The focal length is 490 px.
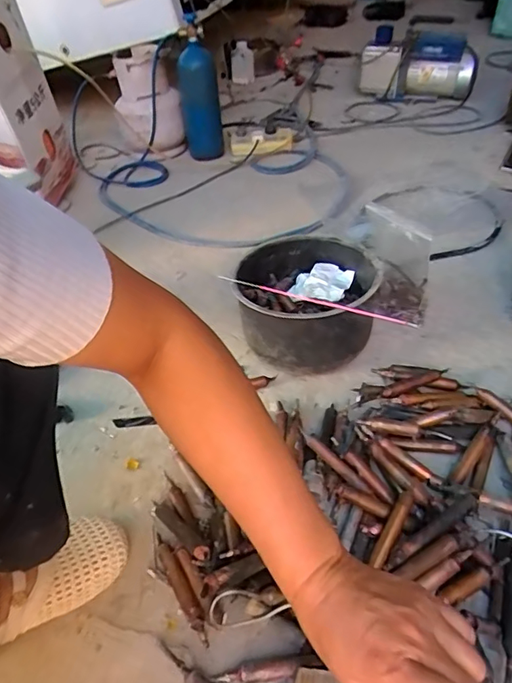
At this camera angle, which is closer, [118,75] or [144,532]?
[144,532]

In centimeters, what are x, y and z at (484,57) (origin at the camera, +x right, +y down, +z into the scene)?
(88.4, -110.0, 190.6)

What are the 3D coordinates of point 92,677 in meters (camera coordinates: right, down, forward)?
(-0.166, 0.340, 0.498)

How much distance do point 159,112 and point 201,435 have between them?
1248mm

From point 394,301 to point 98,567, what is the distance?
1.991ft

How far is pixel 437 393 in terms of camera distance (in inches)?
28.64

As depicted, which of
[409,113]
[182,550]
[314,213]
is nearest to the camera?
[182,550]

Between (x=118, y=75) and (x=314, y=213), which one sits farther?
(x=118, y=75)

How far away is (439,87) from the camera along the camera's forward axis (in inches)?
62.99

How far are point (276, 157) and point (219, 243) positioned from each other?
508mm

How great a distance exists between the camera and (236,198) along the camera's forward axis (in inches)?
51.73

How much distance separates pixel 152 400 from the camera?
0.356m

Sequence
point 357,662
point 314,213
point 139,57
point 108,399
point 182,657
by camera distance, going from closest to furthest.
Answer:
point 357,662
point 182,657
point 108,399
point 314,213
point 139,57

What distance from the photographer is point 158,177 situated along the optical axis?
53.85 inches

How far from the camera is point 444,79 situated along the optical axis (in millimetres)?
1583

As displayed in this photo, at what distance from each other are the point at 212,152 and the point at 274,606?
1310 millimetres

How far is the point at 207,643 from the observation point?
515mm

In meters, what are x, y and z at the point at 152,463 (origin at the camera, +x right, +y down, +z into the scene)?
(-0.145, 0.172, 0.692)

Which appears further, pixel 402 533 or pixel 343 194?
pixel 343 194

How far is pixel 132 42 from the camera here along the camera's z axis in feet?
4.377

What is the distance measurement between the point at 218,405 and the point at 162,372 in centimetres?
4.6

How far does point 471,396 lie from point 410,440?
0.126 m

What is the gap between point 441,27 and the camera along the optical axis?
4.853 feet
